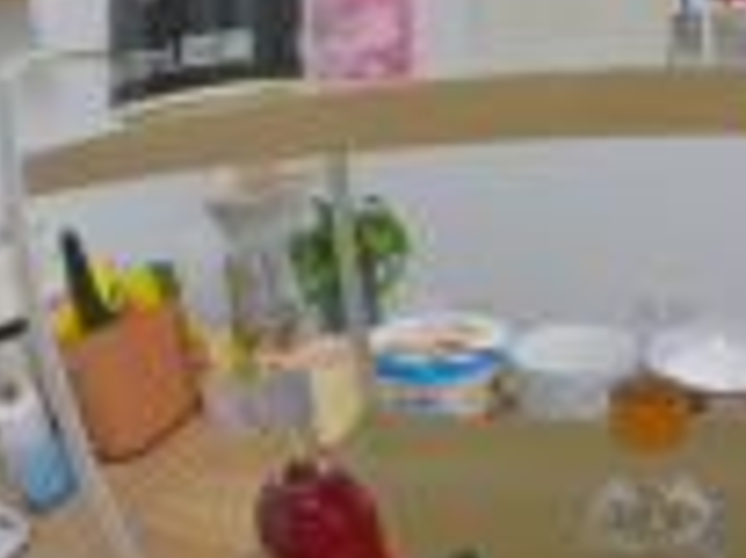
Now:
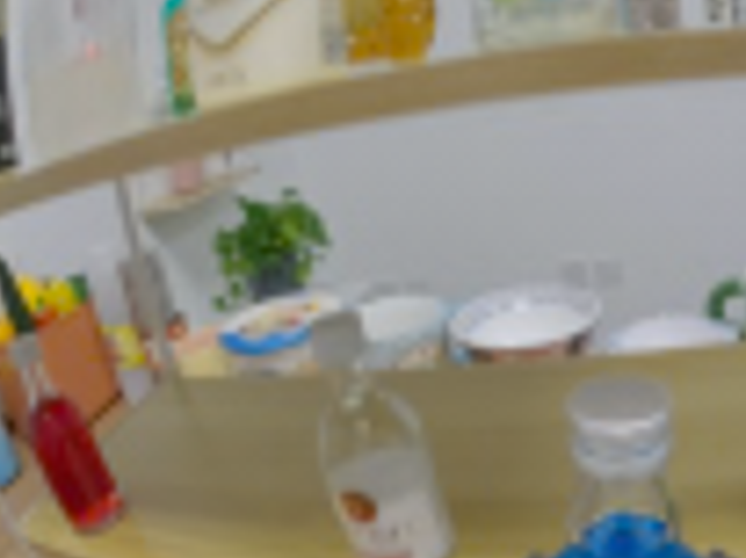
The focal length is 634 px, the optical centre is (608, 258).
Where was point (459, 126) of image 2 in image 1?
[542, 149]
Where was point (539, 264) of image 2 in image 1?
[610, 297]
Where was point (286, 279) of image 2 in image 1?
[363, 290]
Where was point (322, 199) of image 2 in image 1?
[388, 210]
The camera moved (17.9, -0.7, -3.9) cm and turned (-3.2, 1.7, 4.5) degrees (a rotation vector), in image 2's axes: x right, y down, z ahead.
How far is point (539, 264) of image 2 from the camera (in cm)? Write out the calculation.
In image 1: (610, 297)
Lens distortion: small
Without the rotation = (610, 297) rotated by (3.2, -1.7, -4.5) degrees = (593, 262)
Disparity in x = 593 − 539 = 54 px
Pixels from centre = 593 − 608 = -15 px
Depth = (focal length × move right − pixels from centre × move ahead) ÷ disparity = (634 × 17.9 − (-15) × (-3.9)) ÷ 54 = (11348.6 − 58.5) ÷ 54 = 11290.1 ÷ 54 = 209.1 cm
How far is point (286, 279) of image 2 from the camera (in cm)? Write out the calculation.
In image 1: (363, 290)
Lens distortion: too large to triangulate
Estimated depth ≈ 133.9 cm
